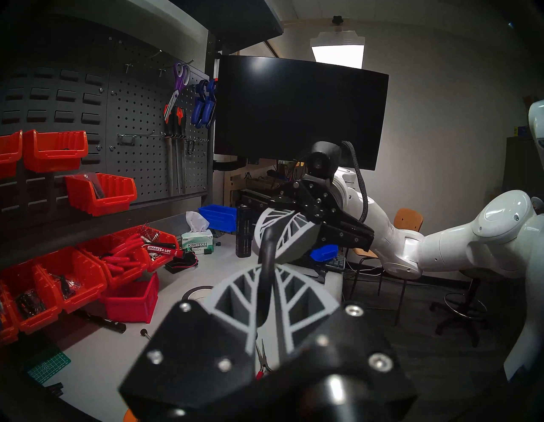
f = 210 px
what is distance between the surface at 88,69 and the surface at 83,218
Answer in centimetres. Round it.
38 cm
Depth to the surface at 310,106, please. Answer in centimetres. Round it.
71 cm
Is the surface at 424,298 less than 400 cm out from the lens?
yes
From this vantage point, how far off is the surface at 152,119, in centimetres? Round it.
62 cm
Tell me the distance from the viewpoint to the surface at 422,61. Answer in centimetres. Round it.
175 cm
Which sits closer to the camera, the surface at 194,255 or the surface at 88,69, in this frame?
the surface at 88,69
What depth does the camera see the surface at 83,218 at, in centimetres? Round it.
46 cm
